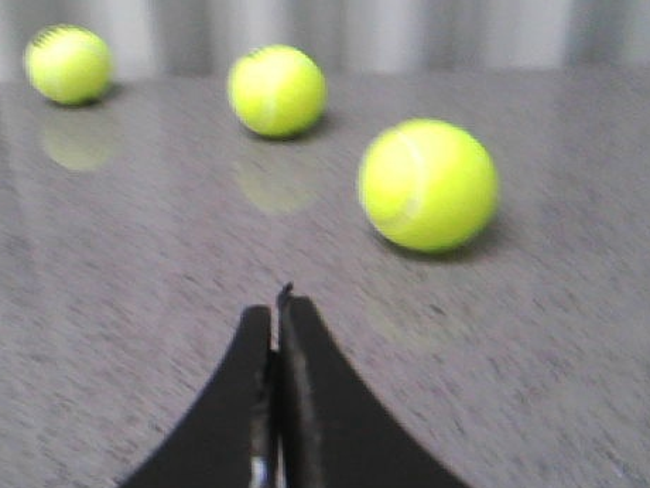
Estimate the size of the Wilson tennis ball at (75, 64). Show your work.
Real size ≈ 6.8 cm
Edges: (26, 64), (110, 64)
Size in pixels = 110 − 26 = 84 px
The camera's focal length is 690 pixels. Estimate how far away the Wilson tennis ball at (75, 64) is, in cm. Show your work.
Depth = focal length × real size / size in pixels = 690 × 6.8 / 84 = 55.9 cm
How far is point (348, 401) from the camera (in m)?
0.082
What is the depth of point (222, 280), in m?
0.345
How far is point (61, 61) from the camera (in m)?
0.567
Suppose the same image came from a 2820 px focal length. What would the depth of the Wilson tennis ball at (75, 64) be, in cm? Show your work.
Depth = focal length × real size / size in pixels = 2820 × 6.8 / 84 = 228.3 cm
